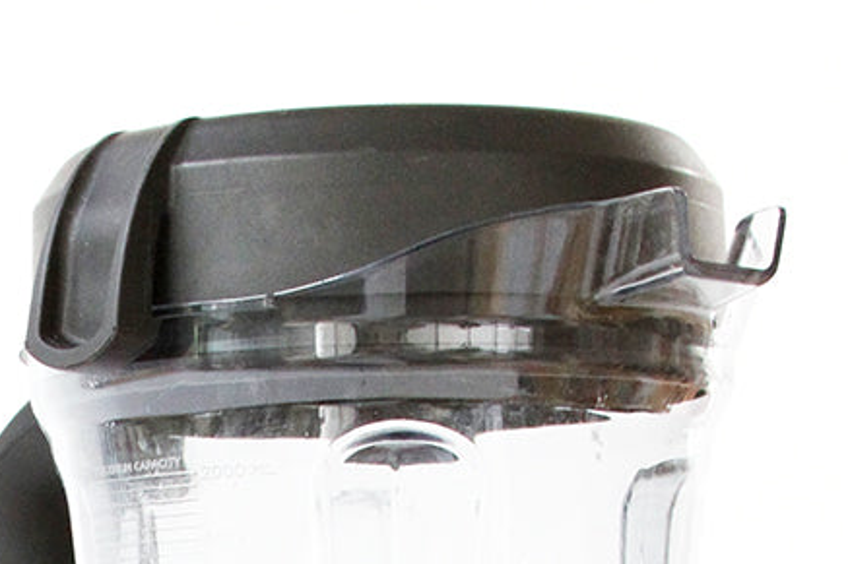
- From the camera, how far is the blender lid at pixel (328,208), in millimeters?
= 1107
